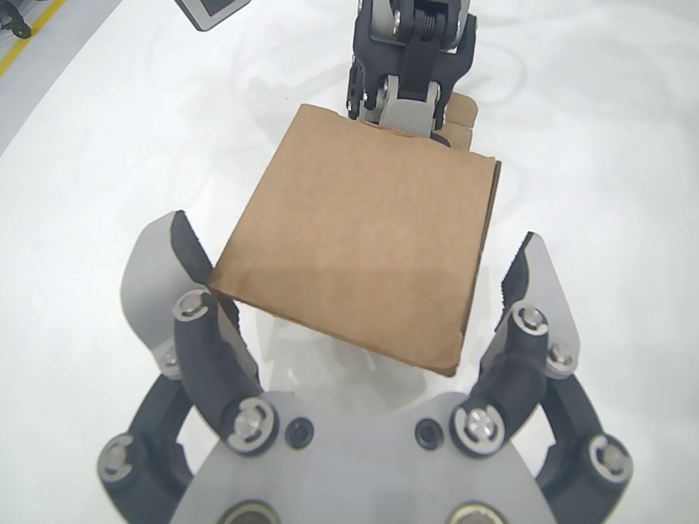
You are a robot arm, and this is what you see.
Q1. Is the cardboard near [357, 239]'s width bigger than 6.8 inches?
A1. no

